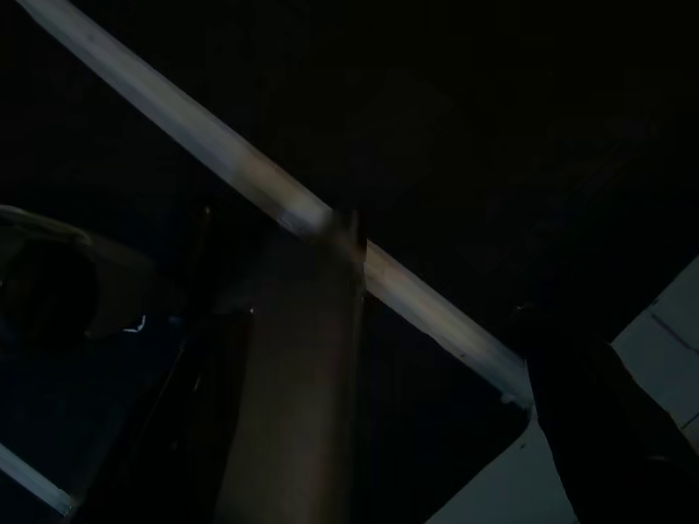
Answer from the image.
In this image, the depth of the point at (206, 174) is roughly 63.6 cm.
From the look of it, the point at (340, 156) is 62.6 cm from the camera.
Along the camera's viewing axis, the point at (355, 131) is 61.7 cm out.
Measured in 3D, the distance from the point at (270, 185) to the point at (206, 174) is 9.4 cm.
Looking through the camera, the point at (478, 216) is about 64.1 cm away.
